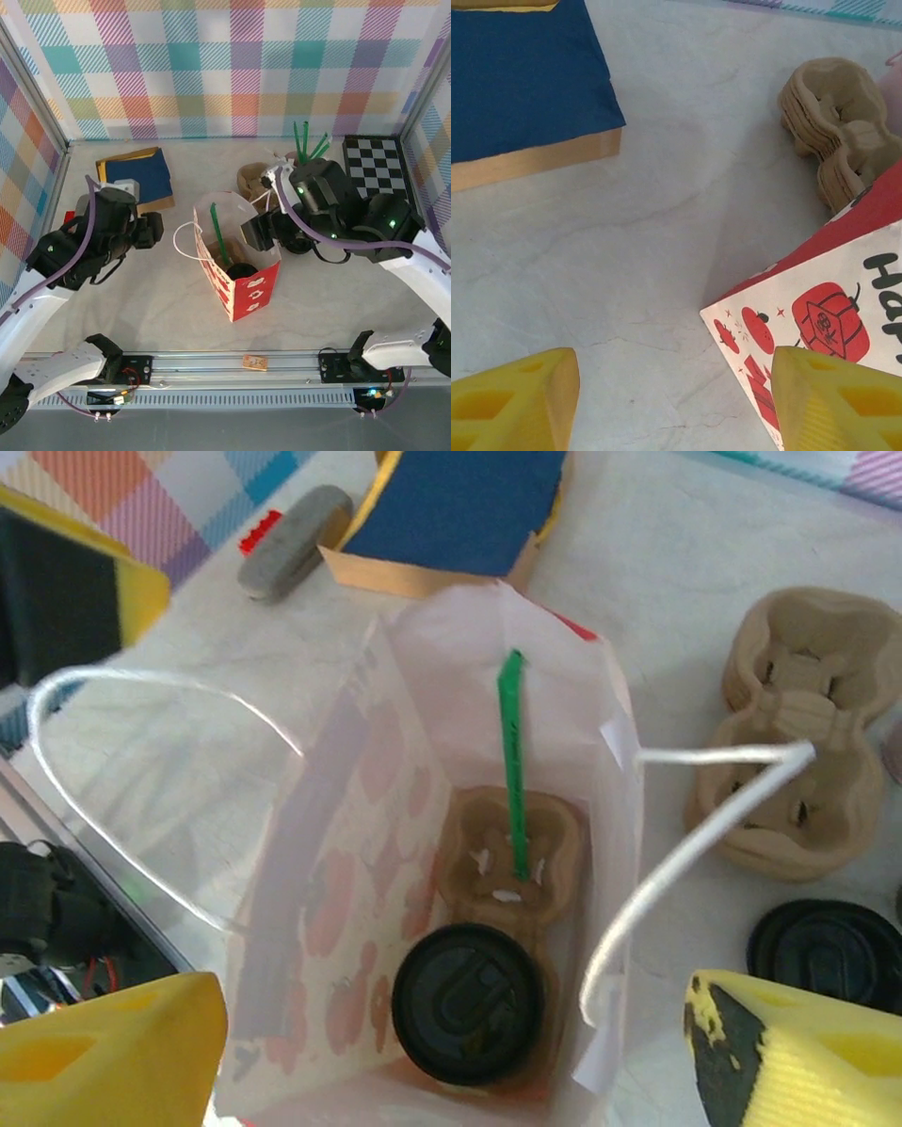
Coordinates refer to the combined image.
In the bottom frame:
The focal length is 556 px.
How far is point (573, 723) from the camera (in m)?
0.31
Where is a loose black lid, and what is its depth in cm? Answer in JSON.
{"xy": [832, 945], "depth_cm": 36.6}
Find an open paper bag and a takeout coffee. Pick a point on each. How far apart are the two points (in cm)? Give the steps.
Open paper bag: pixel (352, 817), depth ~ 28.9 cm
Takeout coffee: pixel (468, 1003), depth ~ 31.0 cm
Offset across the image ~ 12.2 cm
Depth offset = 31.0 - 28.9 = 2.1 cm
Distance = sqrt(offset across the image**2 + depth offset**2) = sqrt(12.2**2 + 2.1**2) = 12.4 cm
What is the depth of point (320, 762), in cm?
24.4
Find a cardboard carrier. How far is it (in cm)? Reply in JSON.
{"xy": [487, 853], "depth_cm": 46.1}
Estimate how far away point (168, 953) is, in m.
0.49
